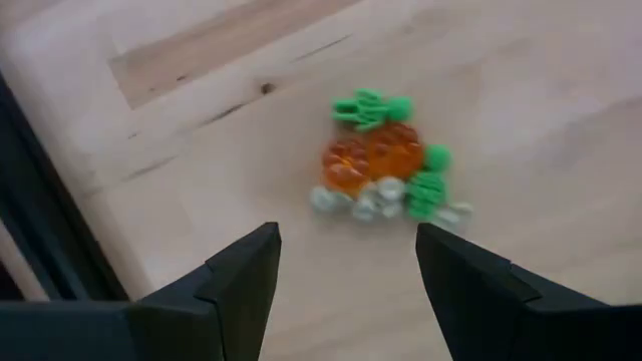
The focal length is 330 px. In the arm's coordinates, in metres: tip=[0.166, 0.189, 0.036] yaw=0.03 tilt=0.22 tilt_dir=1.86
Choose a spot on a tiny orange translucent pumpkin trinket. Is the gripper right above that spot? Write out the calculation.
Tiny orange translucent pumpkin trinket: pixel (395, 148)
Going straight down, the gripper lands at: (350, 208)
Error right in the image ≈ 0.021 m
Error up in the image ≈ 0.028 m
Image right, in the arm's axes = (cos(yaw), sin(yaw)) = (cos(0.03), sin(0.03)) = (1.000, 0.030)
Image up, in the arm's axes = (-sin(yaw), cos(yaw)) = (-0.030, 1.000)
Move = error right × image right + error up × image up = 0.021 × (1.000, 0.030) + 0.028 × (-0.030, 1.000) = (0.020, 0.029) m
Target = tip + move = (0.166, 0.189) + (0.020, 0.029) = (0.186, 0.218) m
Distance to move = √(0.020² + 0.029²) = 0.035 m
Lined up (within 0.02 m)? 0.035 ≥ 0.02, so no
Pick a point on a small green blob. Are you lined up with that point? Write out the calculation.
Small green blob: pixel (437, 160)
Going straight down, the gripper lands at: (350, 208)
Error right in the image ≈ 0.041 m
Error up in the image ≈ 0.023 m
Image right, in the arm's axes = (cos(yaw), sin(yaw)) = (cos(0.03), sin(0.03)) = (1.000, 0.030)
Image up, in the arm's axes = (-sin(yaw), cos(yaw)) = (-0.030, 1.000)
Move = error right × image right + error up × image up = 0.041 × (1.000, 0.030) + 0.023 × (-0.030, 1.000) = (0.040, 0.024) m
Target = tip + move = (0.166, 0.189) + (0.040, 0.024) = (0.206, 0.213) m
Distance to move = √(0.040² + 0.024²) = 0.047 m
Lined up (within 0.02 m)? 0.047 ≥ 0.02, so no
